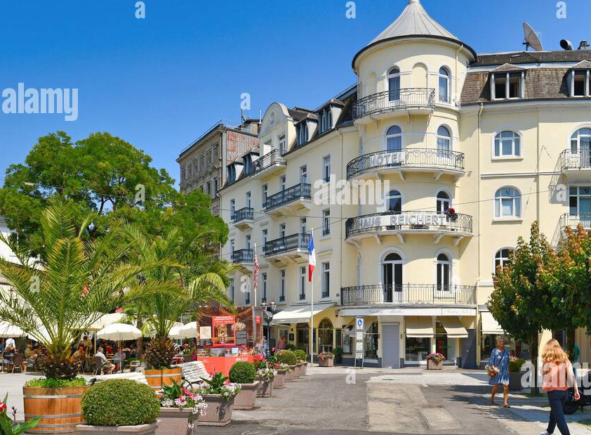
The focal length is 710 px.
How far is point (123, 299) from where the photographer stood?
16.3 metres

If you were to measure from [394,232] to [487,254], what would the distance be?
17.0 feet

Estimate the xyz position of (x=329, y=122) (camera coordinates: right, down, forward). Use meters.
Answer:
(2.06, -5.67, 42.29)

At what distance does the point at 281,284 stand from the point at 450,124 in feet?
54.9

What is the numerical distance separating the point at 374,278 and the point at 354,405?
18948 millimetres

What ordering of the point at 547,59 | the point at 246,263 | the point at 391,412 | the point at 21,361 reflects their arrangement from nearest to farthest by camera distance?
1. the point at 391,412
2. the point at 21,361
3. the point at 547,59
4. the point at 246,263

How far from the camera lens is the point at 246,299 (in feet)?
171

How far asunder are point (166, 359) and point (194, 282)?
394cm

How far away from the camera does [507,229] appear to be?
3632 centimetres

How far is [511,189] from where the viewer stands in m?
36.5

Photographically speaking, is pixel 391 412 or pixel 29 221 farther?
pixel 29 221

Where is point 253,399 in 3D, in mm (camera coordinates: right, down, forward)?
(-986, 4343, 16940)

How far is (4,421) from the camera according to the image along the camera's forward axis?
6.83m

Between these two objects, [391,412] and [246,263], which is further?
[246,263]

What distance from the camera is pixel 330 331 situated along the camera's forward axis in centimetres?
4083

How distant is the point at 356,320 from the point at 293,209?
13.5 m

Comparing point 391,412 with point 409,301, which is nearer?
point 391,412

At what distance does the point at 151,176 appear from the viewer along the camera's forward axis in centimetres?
3797

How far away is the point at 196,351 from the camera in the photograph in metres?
29.3

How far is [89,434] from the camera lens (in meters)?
9.01

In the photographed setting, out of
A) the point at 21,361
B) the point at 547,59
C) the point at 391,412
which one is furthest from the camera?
the point at 547,59

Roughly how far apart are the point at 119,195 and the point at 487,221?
19.1 metres

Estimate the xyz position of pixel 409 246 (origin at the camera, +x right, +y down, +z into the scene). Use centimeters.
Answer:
(599, 151, 3665)
